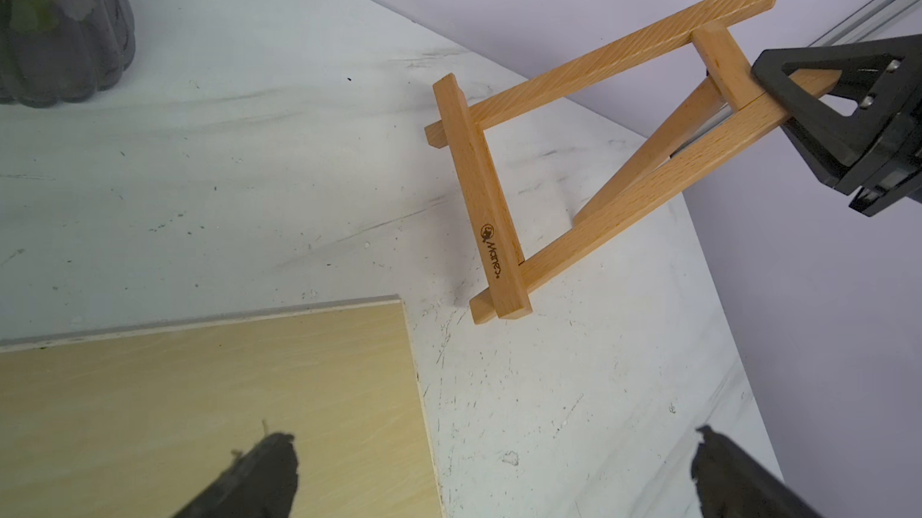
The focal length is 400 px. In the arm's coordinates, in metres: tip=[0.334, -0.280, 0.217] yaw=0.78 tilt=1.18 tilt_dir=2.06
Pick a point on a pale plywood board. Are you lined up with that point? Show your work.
Pale plywood board: pixel (87, 434)
Spot straight below the gripper: (302, 505)
Error right in the image ~ -0.105 m
Error up in the image ~ 0.023 m
Image right, in the arm's axes = (cos(yaw), sin(yaw)) = (cos(0.78), sin(0.78)) = (0.711, 0.703)
Image up, in the arm's axes = (-sin(yaw), cos(yaw)) = (-0.703, 0.711)
Move = error right * image right + error up * image up = -0.105 * (0.711, 0.703) + 0.023 * (-0.703, 0.711) = (-0.091, -0.057) m
New position = tip + move = (0.334, -0.280) + (-0.091, -0.057) = (0.243, -0.337) m
Distance to move = sqrt((-0.091)**2 + (-0.057)**2) = 0.107 m
Lined up (within 0.02 m)? 0.107 >= 0.02, so no
